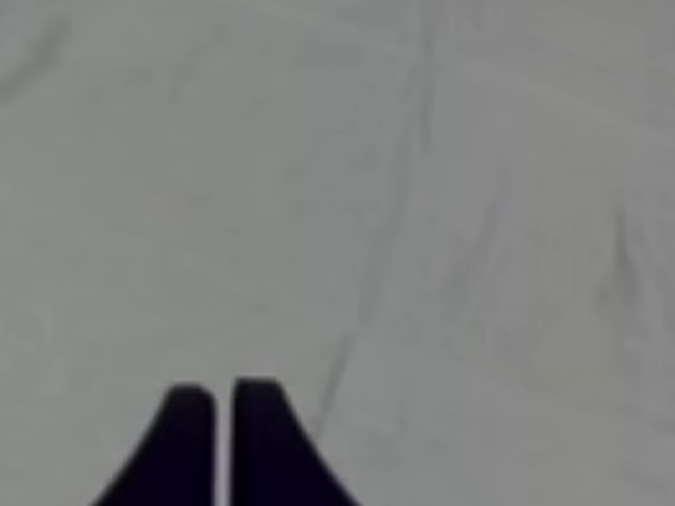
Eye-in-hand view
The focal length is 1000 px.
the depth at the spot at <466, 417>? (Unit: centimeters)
32.4cm
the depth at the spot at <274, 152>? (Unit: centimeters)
37.8cm
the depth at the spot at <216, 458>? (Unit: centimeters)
10.2cm
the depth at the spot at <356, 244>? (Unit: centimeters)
35.9cm
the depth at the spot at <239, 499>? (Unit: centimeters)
9.3cm
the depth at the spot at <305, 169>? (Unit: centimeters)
37.7cm
